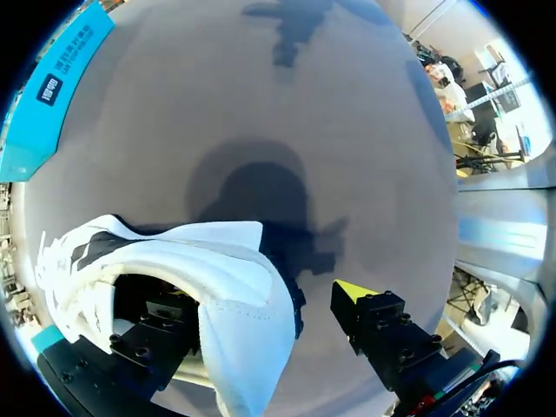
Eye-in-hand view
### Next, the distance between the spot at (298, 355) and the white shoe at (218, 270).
168 millimetres

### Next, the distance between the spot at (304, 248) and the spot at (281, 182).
58 millimetres

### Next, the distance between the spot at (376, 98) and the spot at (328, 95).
62 millimetres

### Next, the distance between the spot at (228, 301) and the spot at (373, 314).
59 millimetres

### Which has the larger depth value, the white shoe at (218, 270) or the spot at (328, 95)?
The spot at (328, 95)

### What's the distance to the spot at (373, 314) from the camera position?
61 millimetres

